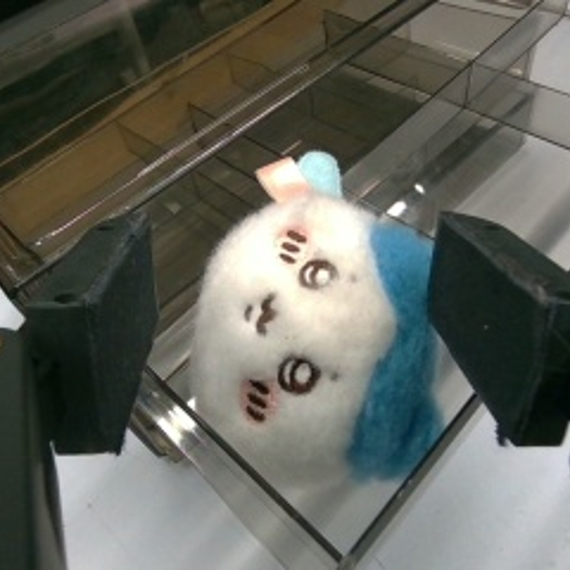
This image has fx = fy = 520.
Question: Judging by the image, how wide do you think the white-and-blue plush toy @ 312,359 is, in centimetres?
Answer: Probably around 4.6 centimetres.

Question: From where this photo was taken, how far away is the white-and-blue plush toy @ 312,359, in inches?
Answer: 3.9 inches.

